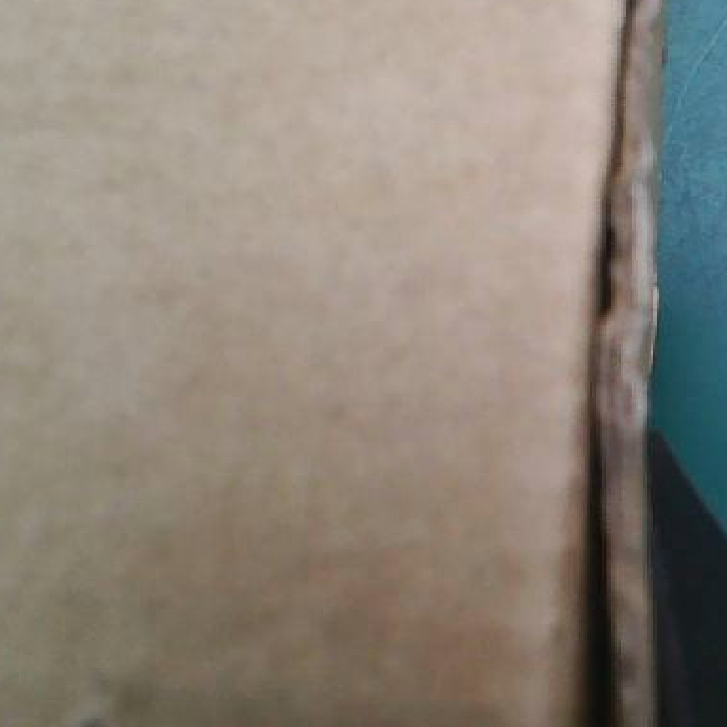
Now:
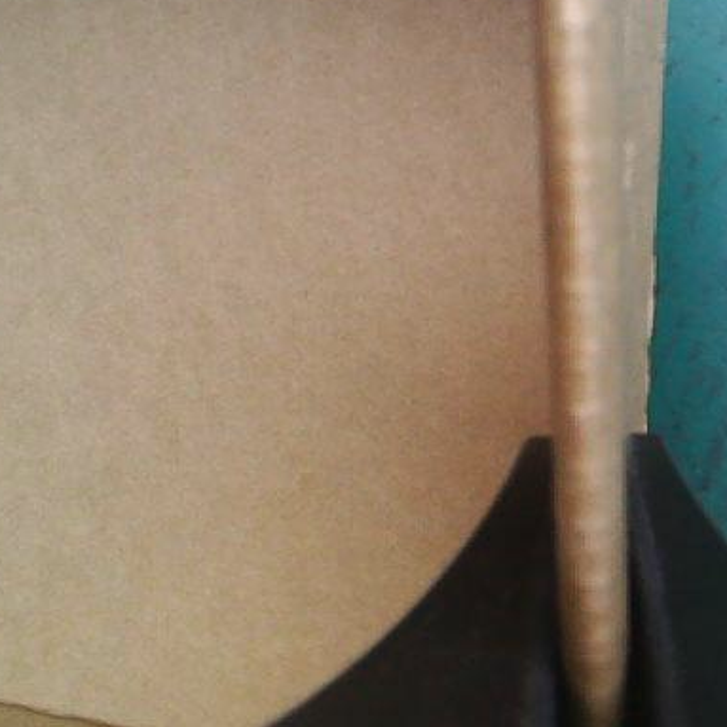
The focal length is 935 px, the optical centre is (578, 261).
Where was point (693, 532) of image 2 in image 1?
on the gripper
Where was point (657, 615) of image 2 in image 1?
on the gripper
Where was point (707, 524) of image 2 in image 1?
on the gripper
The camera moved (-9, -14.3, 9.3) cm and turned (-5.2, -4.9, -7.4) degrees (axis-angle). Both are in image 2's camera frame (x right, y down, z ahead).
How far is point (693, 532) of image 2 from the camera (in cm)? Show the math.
Same point in image 1: it moves with the camera, so can't triangulate
Depth by eye ≈ 9.5 cm
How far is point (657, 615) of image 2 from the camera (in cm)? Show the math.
Same point in image 1: it moves with the camera, so can't triangulate
Depth by eye ≈ 7.9 cm
